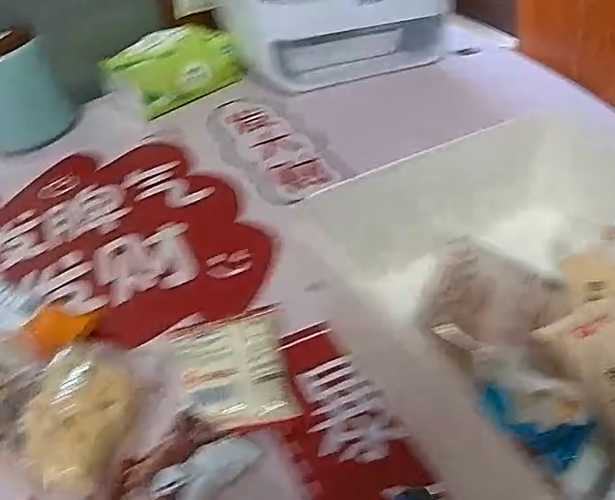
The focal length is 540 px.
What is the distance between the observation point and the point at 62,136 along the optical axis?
55.8 cm

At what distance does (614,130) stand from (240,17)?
412mm

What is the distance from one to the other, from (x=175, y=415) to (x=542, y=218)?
0.306 meters

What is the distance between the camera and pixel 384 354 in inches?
12.32

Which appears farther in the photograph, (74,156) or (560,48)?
(560,48)

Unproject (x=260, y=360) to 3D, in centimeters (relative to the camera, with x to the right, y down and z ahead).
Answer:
(-2.5, 6.1, 29.4)

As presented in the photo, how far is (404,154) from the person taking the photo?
47.5 centimetres

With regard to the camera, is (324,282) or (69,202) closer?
(324,282)

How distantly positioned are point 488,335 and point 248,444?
5.30 inches

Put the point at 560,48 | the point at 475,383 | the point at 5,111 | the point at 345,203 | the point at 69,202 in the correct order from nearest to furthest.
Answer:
the point at 475,383 → the point at 345,203 → the point at 69,202 → the point at 5,111 → the point at 560,48

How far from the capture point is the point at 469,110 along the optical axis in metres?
0.534

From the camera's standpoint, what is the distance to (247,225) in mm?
409

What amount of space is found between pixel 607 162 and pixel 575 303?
12.3 cm

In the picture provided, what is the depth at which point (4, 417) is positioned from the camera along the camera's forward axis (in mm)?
252

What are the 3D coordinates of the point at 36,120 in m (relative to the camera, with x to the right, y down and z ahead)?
(-0.283, -0.152, 0.526)

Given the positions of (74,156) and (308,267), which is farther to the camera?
(74,156)

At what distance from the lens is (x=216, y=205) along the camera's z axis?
43.1cm

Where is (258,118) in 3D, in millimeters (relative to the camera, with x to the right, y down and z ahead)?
(-45, -134, 538)

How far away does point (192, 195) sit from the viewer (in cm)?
44.3

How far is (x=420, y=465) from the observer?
0.260 m

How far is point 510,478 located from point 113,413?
0.652 feet

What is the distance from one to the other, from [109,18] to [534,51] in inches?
75.10

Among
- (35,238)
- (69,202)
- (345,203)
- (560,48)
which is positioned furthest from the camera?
(560,48)
